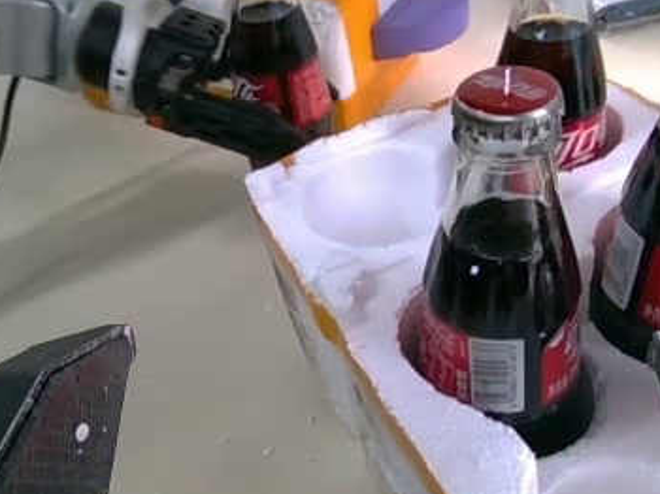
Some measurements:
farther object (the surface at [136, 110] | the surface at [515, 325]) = the surface at [136, 110]
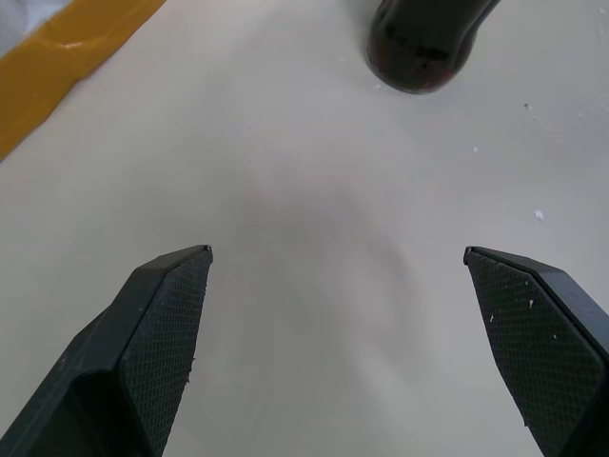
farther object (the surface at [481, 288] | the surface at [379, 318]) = the surface at [379, 318]
